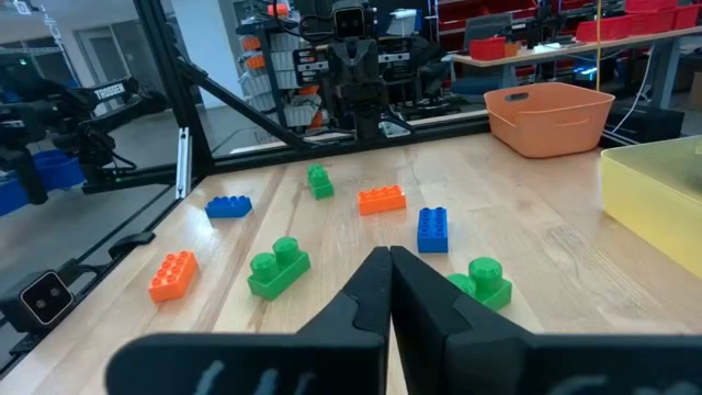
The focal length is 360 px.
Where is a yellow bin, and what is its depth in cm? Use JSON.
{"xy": [649, 195], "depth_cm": 31.6}
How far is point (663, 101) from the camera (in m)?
2.59
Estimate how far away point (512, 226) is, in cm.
40.1
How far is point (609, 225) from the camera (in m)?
0.37
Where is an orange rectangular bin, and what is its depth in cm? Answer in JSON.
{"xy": [546, 115], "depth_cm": 51.3}
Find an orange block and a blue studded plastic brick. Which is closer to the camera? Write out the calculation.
Orange block: at (384, 199), depth ≈ 47.5 cm
Blue studded plastic brick: at (432, 229), depth ≈ 38.5 cm
Depths: 38.5 < 47.5
Answer: blue studded plastic brick
